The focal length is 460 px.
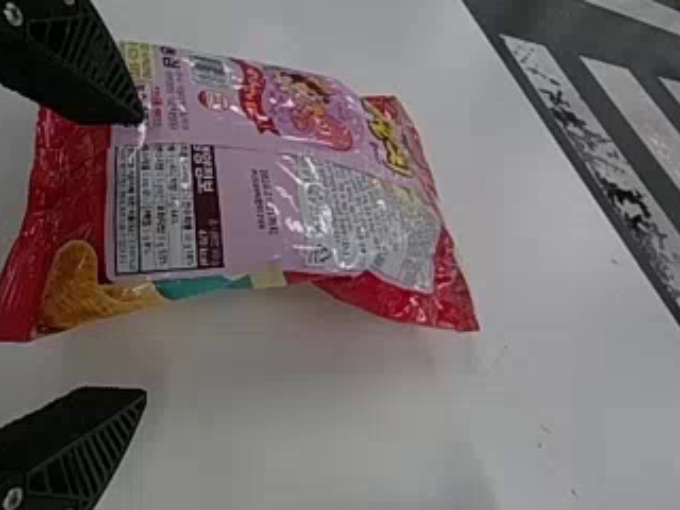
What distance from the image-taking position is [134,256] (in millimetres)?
168

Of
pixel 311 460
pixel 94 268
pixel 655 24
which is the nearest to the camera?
pixel 94 268

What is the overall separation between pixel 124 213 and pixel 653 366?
1.299ft

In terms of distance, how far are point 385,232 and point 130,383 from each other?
13.5 cm

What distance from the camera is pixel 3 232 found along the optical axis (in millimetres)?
205

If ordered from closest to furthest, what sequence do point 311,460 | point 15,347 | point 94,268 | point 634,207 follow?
1. point 94,268
2. point 15,347
3. point 311,460
4. point 634,207

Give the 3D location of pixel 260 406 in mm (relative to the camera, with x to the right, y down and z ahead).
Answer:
(-39, 73, 219)

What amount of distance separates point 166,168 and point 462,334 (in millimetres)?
209

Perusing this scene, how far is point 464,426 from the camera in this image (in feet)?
0.874

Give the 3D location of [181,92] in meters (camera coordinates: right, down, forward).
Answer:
(-0.072, -0.074, 0.206)

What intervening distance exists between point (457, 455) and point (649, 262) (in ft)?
7.127

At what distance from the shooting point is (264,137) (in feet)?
0.690

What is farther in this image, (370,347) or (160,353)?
(370,347)

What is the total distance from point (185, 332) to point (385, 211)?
0.115 meters

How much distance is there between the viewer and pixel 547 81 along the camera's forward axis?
2.572 meters

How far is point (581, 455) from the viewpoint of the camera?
293mm

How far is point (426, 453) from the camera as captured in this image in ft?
0.809

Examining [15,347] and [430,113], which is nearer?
[15,347]

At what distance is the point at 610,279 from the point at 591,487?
0.191 meters

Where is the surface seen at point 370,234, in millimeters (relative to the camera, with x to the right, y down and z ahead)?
(14, -9, 216)

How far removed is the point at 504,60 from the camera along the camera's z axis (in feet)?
8.116

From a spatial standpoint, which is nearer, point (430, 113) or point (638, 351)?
point (638, 351)

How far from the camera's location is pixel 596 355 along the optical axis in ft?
1.141
